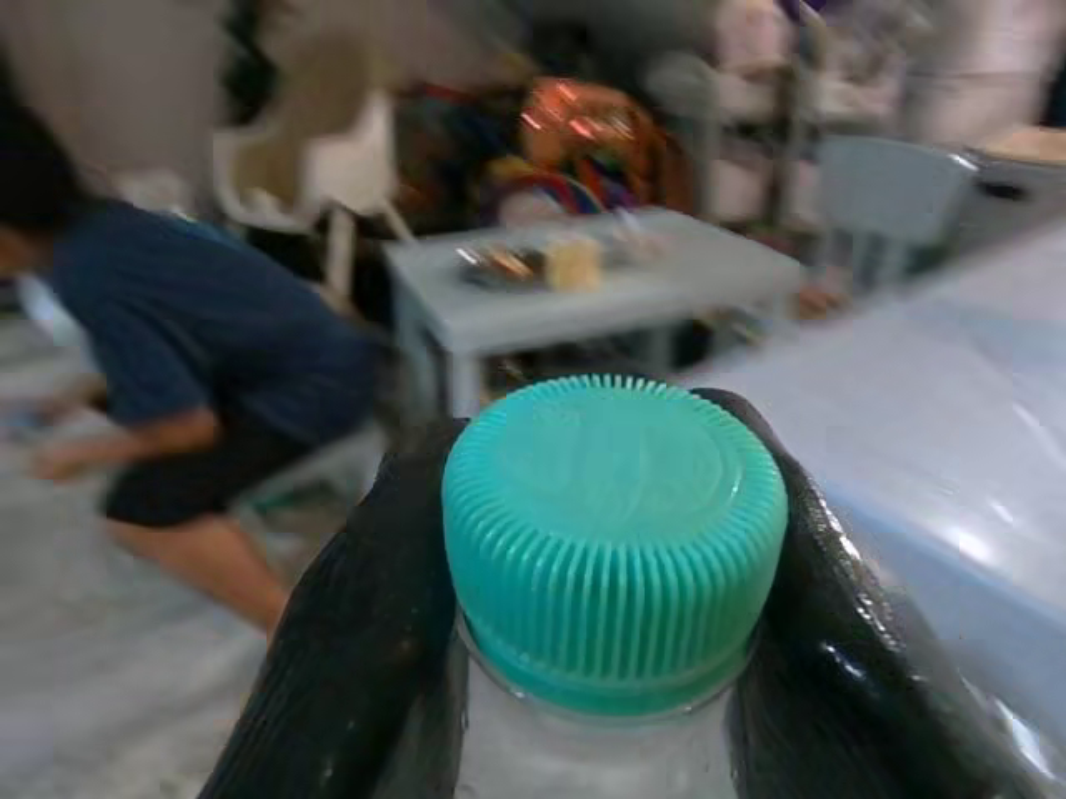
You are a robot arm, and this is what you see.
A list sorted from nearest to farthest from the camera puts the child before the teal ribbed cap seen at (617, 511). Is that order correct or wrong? wrong
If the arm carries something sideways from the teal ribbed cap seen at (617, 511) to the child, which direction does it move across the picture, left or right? left
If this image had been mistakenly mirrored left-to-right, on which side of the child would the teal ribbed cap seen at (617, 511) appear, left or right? left
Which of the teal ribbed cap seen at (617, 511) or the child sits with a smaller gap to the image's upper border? the child
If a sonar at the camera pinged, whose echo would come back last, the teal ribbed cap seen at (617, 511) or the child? the child
